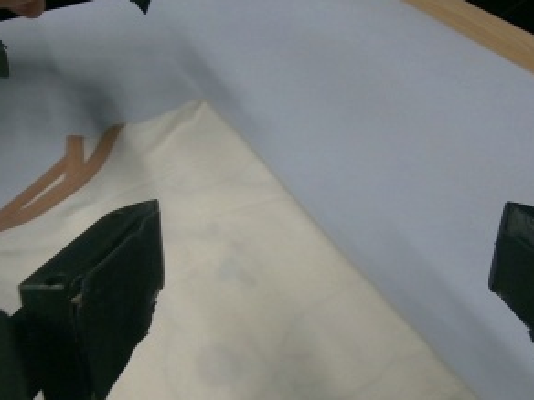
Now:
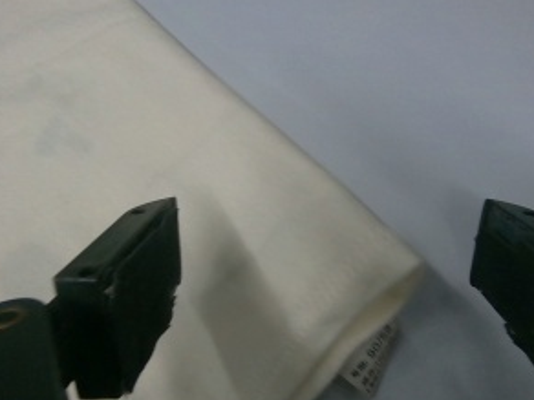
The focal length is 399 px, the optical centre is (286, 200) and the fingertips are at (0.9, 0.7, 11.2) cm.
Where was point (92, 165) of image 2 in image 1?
[256, 296]
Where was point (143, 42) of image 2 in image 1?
[290, 216]
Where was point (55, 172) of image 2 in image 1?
[231, 296]
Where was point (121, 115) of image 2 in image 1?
[276, 265]
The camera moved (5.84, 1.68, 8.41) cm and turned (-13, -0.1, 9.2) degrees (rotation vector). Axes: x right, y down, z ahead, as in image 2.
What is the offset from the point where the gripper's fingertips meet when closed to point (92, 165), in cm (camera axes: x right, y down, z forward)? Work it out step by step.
Match in image 1: (256, 296)
Lens distortion: small
Corrected for the turn = (256, 296) rotated by (13, 0.1, -9.2) degrees = (266, 207)
Parallax in x = 266 - 92 = 174 px
Pixels from centre = 266 - 286 = -20 px
Depth = (focal length * move right - pixels from centre * move ahead) / parallax = (399 * 5.84 - (-20) * 8.41) / 174 = (2330.16 - (-168.2)) / 174 = 2498.36 / 174 = 14.4 cm
Right of the camera = (x - centre x) * depth / focal length = (92 - 286) * 14.4 / 399 = -7.0 cm
Down from the camera = (y - centre y) * depth / focal length = (165 - 200) * 14.4 / 399 = -1.3 cm
From the fingertips = (right, down, depth) - fingertips = (-7.0, -1.3, 14.4) - (0.9, 0.7, 11.2) = (-7.9, -2.0, 3.2) cm
Between the fingers? no
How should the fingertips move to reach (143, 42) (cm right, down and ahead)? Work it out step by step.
Match in image 1: (290, 216)
Lens distortion: small
Corrected for the turn = (290, 216) rotated by (13, 0.1, -9.2) degrees = (286, 124)
Parallax in x = 286 - 143 = 143 px
Pixels from centre = 286 - 286 = 0 px
Depth = (focal length * move right - pixels from centre * move ahead) / parallax = (399 * 5.84 - 0 * 8.41) / 143 = (2330.16 - 0) / 143 = 2330.16 / 143 = 16.3 cm
Right of the camera = (x - centre x) * depth / focal length = (143 - 286) * 16.3 / 399 = -5.8 cm
Down from the camera = (y - centre y) * depth / focal length = (42 - 200) * 16.3 / 399 = -6.5 cm
From the fingertips = (right, down, depth) - fingertips = (-5.8, -6.5, 16.3) - (0.9, 0.7, 11.2) = (-6.7, -7.2, 5.1) cm
Between the fingers? no
